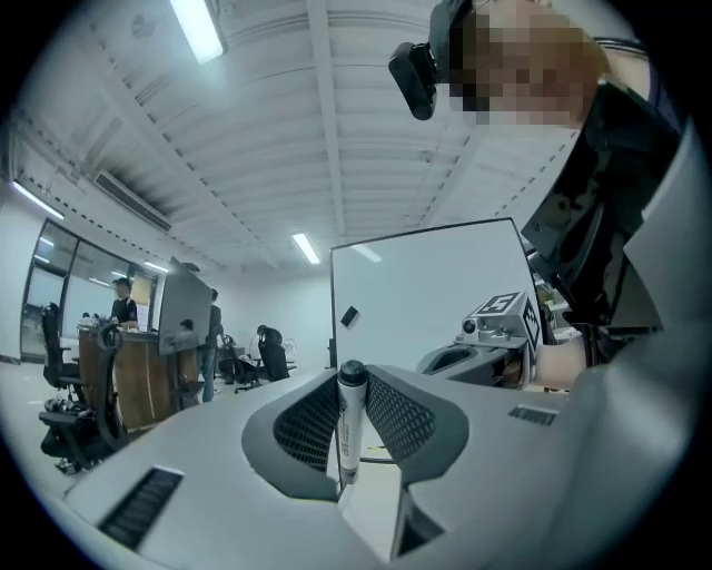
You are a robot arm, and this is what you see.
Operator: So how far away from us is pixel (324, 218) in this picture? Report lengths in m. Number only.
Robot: 2.68
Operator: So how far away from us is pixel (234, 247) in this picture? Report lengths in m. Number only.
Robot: 3.25
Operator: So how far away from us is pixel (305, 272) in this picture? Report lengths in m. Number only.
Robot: 4.15
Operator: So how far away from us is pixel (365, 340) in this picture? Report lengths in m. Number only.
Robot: 0.88
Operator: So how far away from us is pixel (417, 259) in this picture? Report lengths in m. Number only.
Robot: 0.91
